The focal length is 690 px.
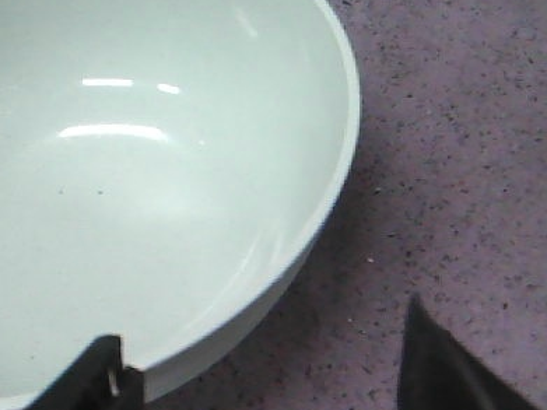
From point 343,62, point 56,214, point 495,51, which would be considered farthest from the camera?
point 495,51

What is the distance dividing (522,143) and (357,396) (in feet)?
0.475

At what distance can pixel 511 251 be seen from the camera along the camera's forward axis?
0.287m

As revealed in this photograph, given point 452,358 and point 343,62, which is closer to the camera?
point 452,358

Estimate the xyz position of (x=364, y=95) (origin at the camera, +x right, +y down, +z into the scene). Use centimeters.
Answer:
(4.4, -5.3, 33.6)

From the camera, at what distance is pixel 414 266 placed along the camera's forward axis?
282 mm

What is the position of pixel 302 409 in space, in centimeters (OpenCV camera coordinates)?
(1.0, 7.3, 24.9)

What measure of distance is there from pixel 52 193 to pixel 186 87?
0.235 feet

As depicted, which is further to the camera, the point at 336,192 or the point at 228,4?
the point at 228,4

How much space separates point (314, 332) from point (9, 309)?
11.4 cm

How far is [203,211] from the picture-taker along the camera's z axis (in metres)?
0.278

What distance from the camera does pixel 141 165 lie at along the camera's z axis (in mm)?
294

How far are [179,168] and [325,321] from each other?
0.288 ft

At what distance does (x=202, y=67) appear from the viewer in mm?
284

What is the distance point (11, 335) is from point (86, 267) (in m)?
0.037

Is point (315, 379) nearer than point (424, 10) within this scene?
Yes

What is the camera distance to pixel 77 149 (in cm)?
29.6

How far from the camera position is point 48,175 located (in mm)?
289

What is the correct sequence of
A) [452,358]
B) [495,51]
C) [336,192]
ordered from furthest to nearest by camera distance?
[495,51]
[336,192]
[452,358]

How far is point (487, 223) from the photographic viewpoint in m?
0.294

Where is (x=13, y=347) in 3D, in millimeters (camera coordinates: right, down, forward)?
(-91, 50, 242)

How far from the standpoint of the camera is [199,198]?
28.2cm

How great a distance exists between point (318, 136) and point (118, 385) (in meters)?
0.143
